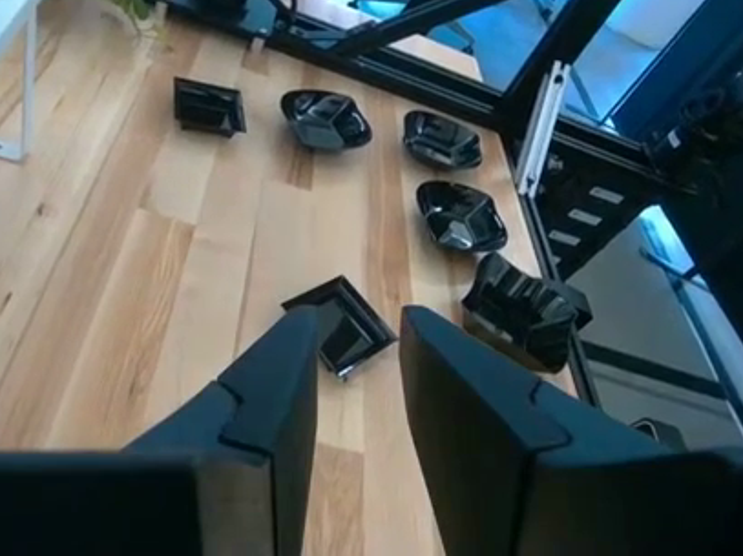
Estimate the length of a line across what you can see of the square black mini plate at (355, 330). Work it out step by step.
Real size ≈ 6.1 cm
Opposite edges: (314, 291), (367, 360)
Size in the image = sqrt((367 - 314)^2 + (360 - 291)^2) = 87 px
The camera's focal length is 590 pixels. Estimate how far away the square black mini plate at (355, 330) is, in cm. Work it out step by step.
Depth = focal length * real size / size in the image = 590 * 6.1 / 87 = 41.4 cm
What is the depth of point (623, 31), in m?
3.552
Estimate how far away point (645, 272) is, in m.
2.205
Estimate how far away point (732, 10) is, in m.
2.525
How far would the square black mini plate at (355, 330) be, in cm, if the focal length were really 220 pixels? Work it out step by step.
Depth = focal length * real size / size in the image = 220 * 6.1 / 87 = 15.4 cm
